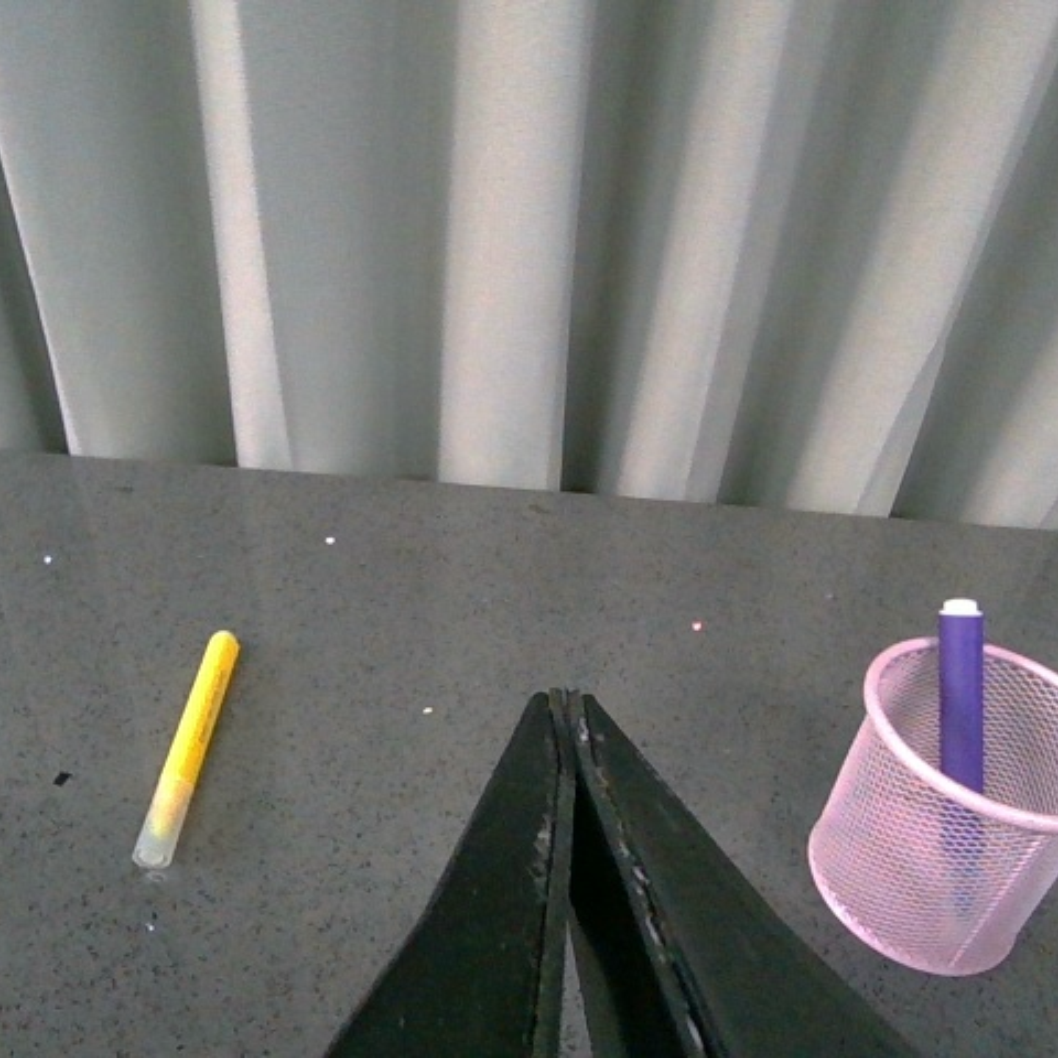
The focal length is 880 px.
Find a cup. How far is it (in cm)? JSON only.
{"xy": [970, 803], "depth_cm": 27.8}
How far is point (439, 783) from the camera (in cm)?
39.6
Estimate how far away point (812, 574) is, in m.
0.56
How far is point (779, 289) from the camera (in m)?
0.56
